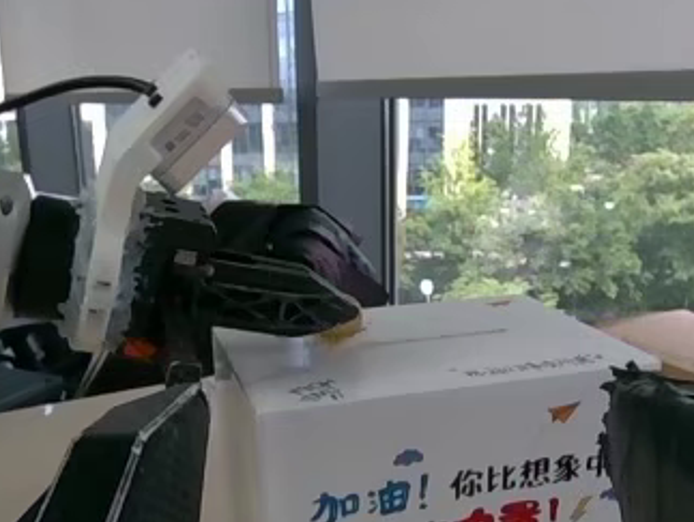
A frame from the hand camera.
Q1. Is the surface at (314, 69) farther from the camera than the surface at (527, 368), or is it the other way around?
A1. the surface at (314, 69)

Q2. Is the surface at (405, 31) farther from the camera than the surface at (155, 102), or is it the other way around?
A2. the surface at (405, 31)

Q3. Distance of the surface at (312, 295) from the lens (meters)?
A3. 0.329m

Q4. Find the distance between the surface at (138, 205) and the camera. Answer in meters.
A4. 0.301m

Q5. Along the viewing direction, how far away is the surface at (65, 327) (meters)?
A5. 0.313m

Q6. Not the pixel distance, the real one: how far is the surface at (314, 69) from the surface at (138, 205) (meters)?
A6. 0.948m

Q7. Length of the straight line joining the surface at (527, 368) and the surface at (312, 295) (meters)?
A7. 0.087m

